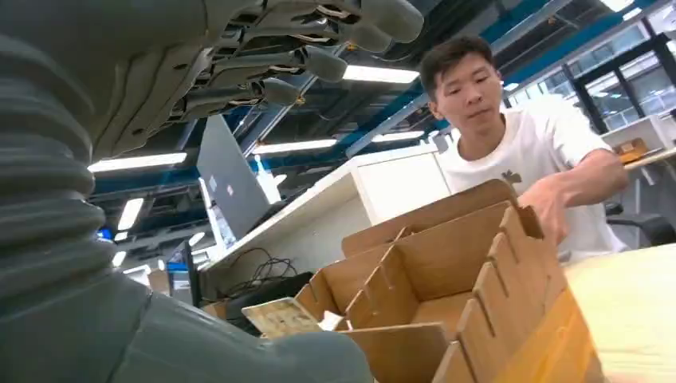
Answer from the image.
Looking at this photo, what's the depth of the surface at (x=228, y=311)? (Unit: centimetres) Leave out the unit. 91.1
